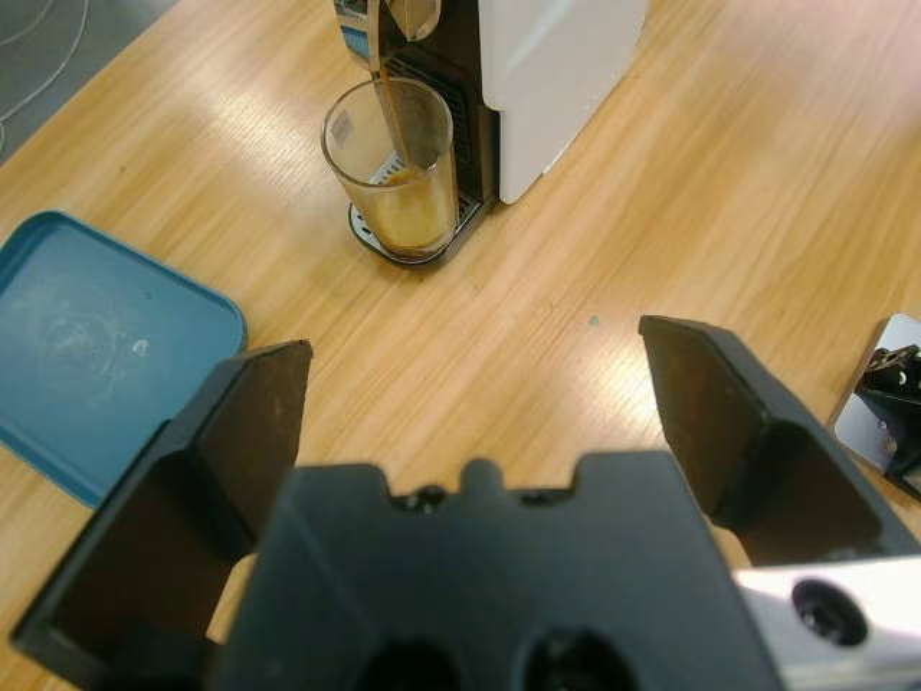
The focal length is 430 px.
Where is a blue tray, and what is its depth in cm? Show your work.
Location: (110, 337)
Endpoints: (8, 445), (151, 259)
Size in the image = sqrt((151 - 8)^2 + (445 - 259)^2) = 235 px
Physical size: about 17.3 cm
Distance = focal length * physical size / size in the image = 430 * 17.3 / 235 = 31.7 cm
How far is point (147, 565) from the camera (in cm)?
6.5
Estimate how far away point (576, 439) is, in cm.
29.5
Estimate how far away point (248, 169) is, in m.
0.36
